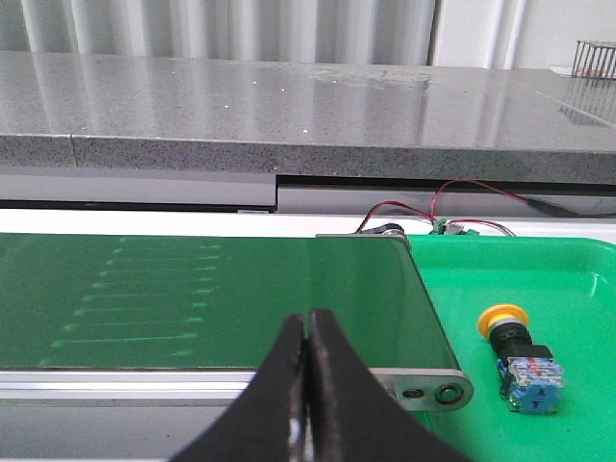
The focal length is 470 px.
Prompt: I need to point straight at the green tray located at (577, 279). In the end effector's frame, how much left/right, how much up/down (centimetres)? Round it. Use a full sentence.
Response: Move the gripper 26 centimetres to the right and 15 centimetres down.

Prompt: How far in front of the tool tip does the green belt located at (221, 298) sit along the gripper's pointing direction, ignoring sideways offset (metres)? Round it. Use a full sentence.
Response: The gripper's remaining advance to be level with the green belt located at (221, 298) is 0.18 metres.

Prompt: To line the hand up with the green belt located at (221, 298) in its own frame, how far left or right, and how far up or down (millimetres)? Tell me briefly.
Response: It's 60 millimetres to the left and 90 millimetres down.

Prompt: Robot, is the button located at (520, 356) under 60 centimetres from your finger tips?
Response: Yes

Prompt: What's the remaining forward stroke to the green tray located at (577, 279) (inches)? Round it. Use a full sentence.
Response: Counting only the direction the gripper points, the green tray located at (577, 279) is ahead of the jaw tips by 13 inches.

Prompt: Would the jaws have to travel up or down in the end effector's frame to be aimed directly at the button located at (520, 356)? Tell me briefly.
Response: The gripper should go down.

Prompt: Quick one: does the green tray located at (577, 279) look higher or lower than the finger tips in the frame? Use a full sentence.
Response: The green tray located at (577, 279) is higher in the frame.

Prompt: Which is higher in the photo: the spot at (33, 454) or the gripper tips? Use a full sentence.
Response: The gripper tips are higher in the photo.

